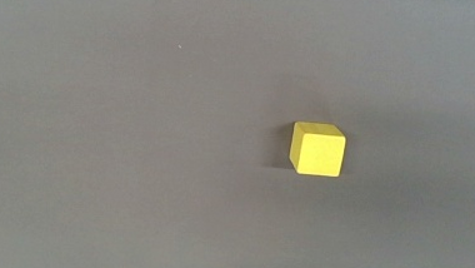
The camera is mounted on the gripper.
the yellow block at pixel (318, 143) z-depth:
54.8 cm.
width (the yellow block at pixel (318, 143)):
5.8 cm.
